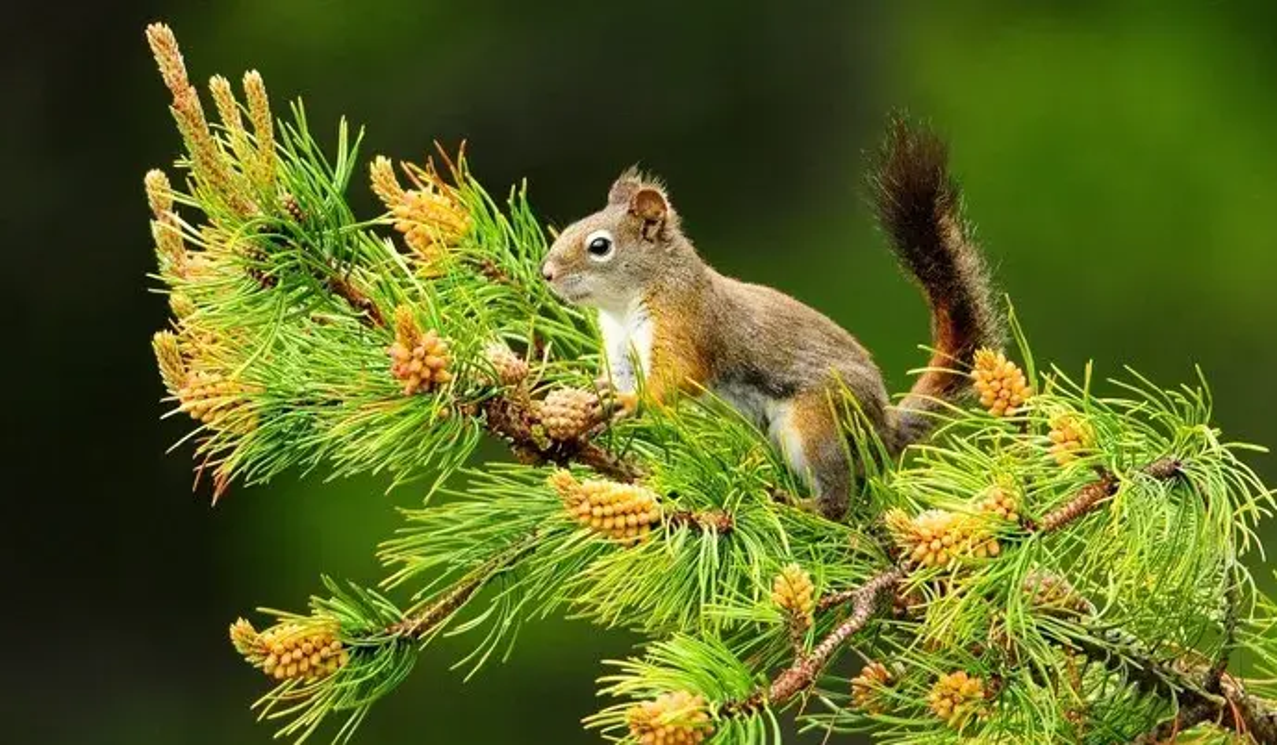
Question: What's the depth to the brown squirrel at <775, 327>? Reply in plain English.
Answer: Close to 58.1 inches.

Question: From this vantage point, how far off is the pine cone at <290, 649>? Reply in plain English.
Answer: About 43.8 inches from the camera.

Question: How far from the camera would you say point <212, 154> is? Reply in plain English.
Answer: I'd estimate 43.7 inches.

Question: How far into the scene is point <467, 517>, counting from the camera? Reply in plain English.
Answer: Somewhere near 45.5 inches.

Question: Which one is more distant from the lens: point <538, 542> or point <738, 362>? Reply in plain English.
Answer: Point <738, 362> is more distant.

Question: What is the distance between the pine cone at <290, 649> and the brown squirrel at <775, 327>, measured point to point? Reply in plain English.
Answer: Close to 16.6 inches.

Question: Tell me how far it is between point <467, 517> and point <538, 542>. Reply in plain English.
Answer: About 1.1 inches.

